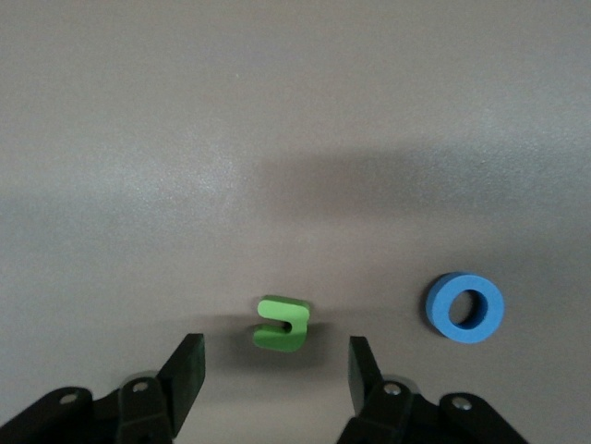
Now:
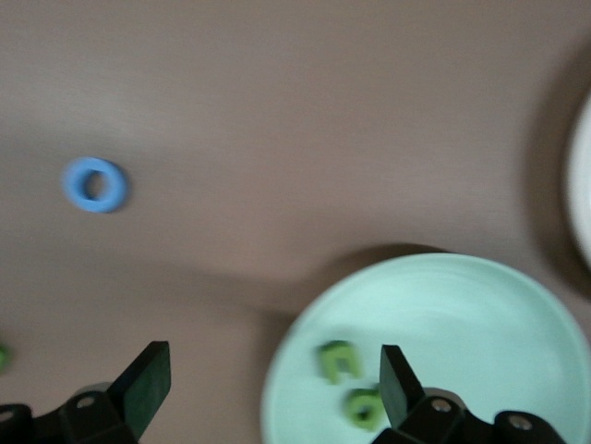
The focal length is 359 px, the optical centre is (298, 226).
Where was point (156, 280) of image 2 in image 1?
[564, 397]
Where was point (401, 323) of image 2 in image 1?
out of view
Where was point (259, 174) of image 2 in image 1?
out of view
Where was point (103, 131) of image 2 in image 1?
[456, 237]
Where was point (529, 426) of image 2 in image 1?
on the gripper
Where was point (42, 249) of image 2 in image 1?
hidden
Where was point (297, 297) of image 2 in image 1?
out of view
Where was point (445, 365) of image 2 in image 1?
out of view
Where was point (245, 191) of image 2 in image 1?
out of view
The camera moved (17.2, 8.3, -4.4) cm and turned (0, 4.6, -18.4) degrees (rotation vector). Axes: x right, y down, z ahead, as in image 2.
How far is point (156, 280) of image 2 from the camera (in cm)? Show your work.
Same point in image 1: (564, 397)
Lens distortion: small
Without the rotation = (564, 397) rotated by (0, -4.6, 18.4) degrees = (459, 456)
Parallax in x = 459 − 156 = 303 px
Pixels from centre = 459 − 298 = 161 px
Depth = (focal length × move right − pixels from centre × move ahead) / parallax = (359 × 17.2 − 161 × (-4.4)) / 303 = (6174.8 − (-708.4)) / 303 = 6883.2 / 303 = 22.7 cm
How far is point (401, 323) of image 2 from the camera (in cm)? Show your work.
Same point in image 1: out of view, so can't triangulate
Depth by eye ≈ 22.7 cm
